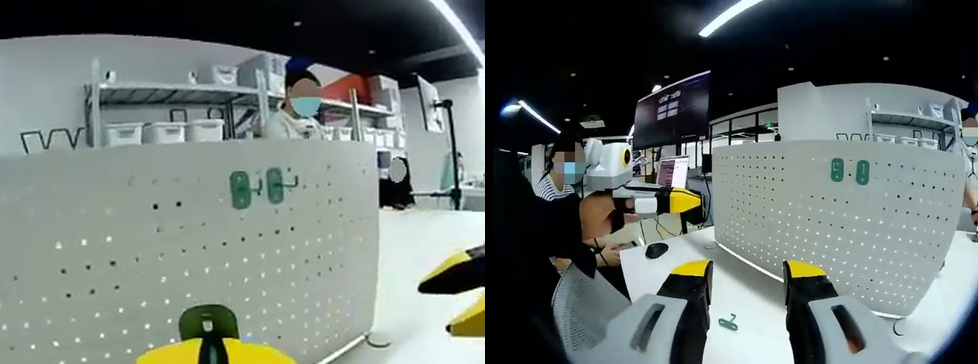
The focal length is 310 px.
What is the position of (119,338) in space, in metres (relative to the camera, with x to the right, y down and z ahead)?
(-0.127, 0.167, 0.277)

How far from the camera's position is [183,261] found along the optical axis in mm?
319

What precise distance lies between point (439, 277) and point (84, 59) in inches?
117.94

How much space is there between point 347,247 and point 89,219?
1.253 feet

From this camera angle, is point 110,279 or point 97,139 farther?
point 97,139

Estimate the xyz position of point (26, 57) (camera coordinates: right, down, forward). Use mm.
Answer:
(-1897, -1164, 2100)

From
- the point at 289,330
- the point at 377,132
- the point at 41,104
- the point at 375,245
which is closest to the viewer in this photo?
the point at 289,330

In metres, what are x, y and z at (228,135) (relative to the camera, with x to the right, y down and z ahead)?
(-0.145, -0.500, 3.290)

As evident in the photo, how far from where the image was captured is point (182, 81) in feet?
9.748

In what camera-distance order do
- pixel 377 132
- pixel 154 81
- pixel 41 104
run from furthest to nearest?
pixel 377 132, pixel 154 81, pixel 41 104

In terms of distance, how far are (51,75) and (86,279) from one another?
107.38 inches

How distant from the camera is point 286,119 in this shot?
6.038ft

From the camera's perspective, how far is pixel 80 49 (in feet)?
7.860

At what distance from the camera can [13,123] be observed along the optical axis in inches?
80.87

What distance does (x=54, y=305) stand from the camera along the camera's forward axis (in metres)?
0.243

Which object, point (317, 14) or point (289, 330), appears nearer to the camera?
point (289, 330)

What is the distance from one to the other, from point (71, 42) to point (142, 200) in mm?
2849

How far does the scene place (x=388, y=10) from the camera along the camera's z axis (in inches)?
113.74

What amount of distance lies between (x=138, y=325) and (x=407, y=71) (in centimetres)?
550.5

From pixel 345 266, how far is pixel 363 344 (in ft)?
0.606

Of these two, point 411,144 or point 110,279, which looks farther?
point 411,144

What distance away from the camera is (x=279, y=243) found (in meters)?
0.390

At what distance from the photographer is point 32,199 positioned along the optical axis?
0.238 meters
